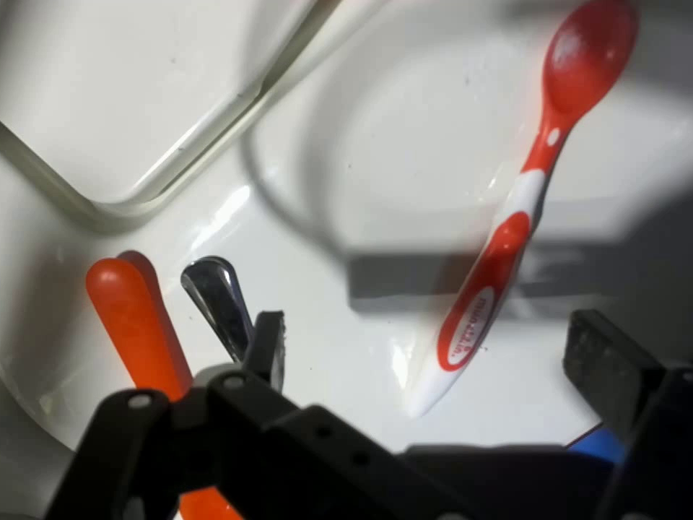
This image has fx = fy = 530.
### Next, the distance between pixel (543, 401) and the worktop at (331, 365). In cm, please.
around 9.3cm

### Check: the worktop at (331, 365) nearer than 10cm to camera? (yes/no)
no

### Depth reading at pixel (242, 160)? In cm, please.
around 19.2cm

